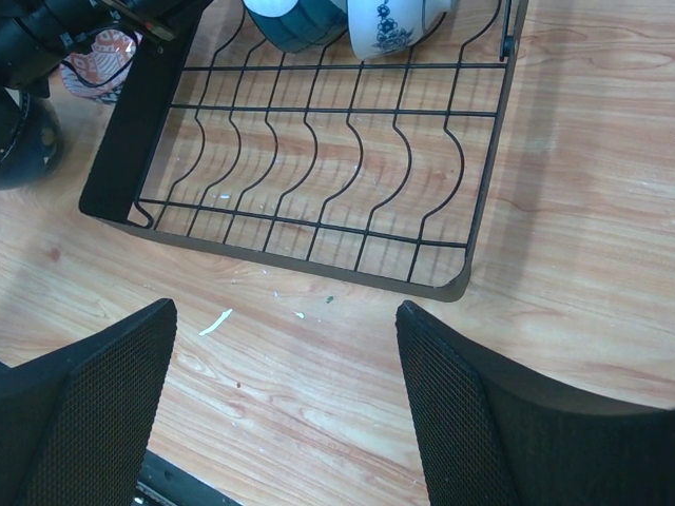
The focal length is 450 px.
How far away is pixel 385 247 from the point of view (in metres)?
0.32

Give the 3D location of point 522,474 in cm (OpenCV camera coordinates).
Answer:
(2.6, 3.2, 6.7)

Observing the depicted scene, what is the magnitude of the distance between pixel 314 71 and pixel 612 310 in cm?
27.6

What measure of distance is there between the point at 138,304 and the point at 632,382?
35.8 centimetres

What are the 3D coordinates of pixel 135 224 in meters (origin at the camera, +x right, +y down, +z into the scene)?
(-0.175, -0.025, 0.380)

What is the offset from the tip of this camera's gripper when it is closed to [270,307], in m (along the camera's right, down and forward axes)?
(-0.034, 0.022, 0.194)

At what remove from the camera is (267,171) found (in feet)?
1.21

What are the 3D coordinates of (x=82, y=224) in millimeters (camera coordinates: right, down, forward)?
(-253, -29, 430)

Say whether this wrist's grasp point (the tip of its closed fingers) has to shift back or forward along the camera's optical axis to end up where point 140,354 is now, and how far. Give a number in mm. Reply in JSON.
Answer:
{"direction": "back", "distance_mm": 35}

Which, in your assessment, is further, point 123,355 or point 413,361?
point 413,361

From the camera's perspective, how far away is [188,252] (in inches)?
14.94

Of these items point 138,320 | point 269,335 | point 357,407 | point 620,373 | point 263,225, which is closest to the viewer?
point 138,320

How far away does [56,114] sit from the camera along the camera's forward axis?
0.48 m

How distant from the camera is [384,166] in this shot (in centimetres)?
34.0

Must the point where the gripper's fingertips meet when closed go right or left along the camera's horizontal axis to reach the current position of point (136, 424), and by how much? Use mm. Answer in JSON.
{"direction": "left", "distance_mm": 34}

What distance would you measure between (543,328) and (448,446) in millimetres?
209

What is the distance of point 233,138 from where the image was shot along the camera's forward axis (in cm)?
39.1

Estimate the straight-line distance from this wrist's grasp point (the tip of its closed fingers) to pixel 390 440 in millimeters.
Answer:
183

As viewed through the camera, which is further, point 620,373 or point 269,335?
point 269,335

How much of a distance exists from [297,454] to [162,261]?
0.20 meters

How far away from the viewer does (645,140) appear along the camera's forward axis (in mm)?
292

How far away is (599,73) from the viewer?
31.1 cm

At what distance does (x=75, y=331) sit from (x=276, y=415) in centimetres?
21.7

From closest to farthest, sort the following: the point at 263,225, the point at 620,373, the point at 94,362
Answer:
the point at 94,362 → the point at 620,373 → the point at 263,225

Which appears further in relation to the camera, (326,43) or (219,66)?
(219,66)

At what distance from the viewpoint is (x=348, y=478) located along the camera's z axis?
29.4cm
